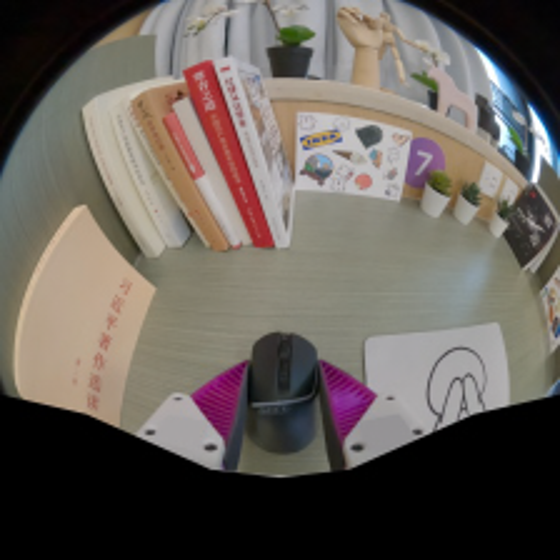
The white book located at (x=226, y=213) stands 19.3 centimeters high.
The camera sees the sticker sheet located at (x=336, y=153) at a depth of 32.0 centimeters.
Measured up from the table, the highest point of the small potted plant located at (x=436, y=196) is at 8.8 centimeters.
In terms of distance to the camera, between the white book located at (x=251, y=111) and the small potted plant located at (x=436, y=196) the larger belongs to the small potted plant.
